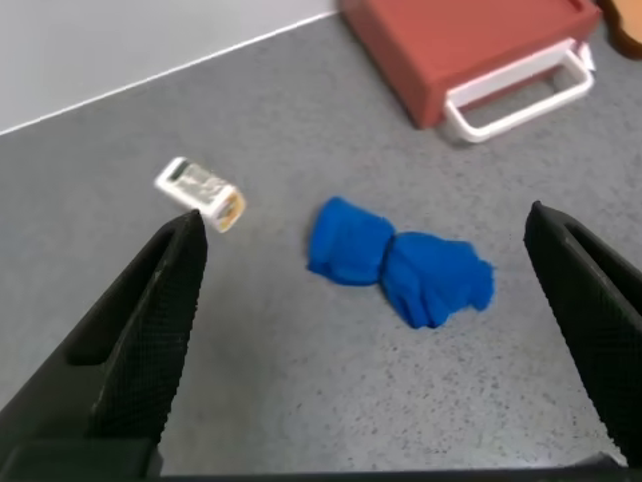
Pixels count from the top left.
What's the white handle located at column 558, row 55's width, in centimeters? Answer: 6.0 centimeters
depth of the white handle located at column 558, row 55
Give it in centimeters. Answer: 44.7 centimeters
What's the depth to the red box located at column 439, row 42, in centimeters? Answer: 43.1 centimeters
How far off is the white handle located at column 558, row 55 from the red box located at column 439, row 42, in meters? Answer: 0.130 meters
